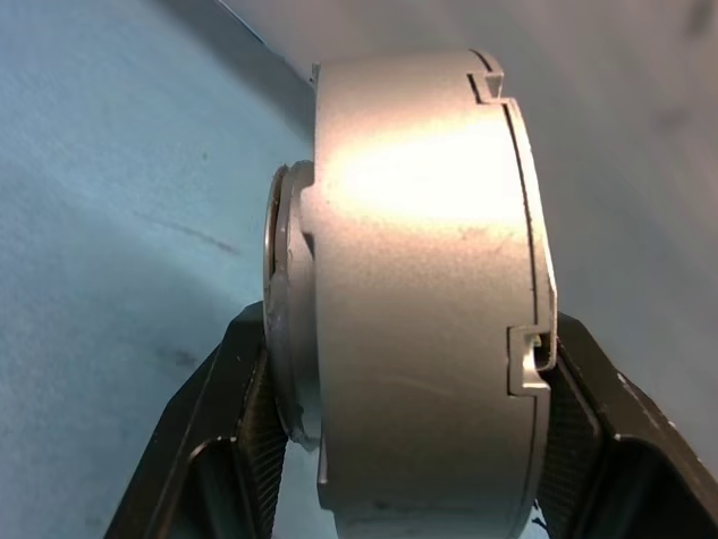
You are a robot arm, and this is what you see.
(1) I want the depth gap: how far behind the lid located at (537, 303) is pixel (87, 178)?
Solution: Pixel (87, 178) is 11.6 cm farther back.
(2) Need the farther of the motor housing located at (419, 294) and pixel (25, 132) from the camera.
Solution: pixel (25, 132)
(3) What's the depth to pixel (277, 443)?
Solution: About 7.9 cm.
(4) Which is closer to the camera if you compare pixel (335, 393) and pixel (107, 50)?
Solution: Going with pixel (335, 393).
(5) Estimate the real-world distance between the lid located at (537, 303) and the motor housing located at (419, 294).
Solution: Approximately 1.7 cm.
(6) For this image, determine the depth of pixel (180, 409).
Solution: Estimated at 6.5 cm.
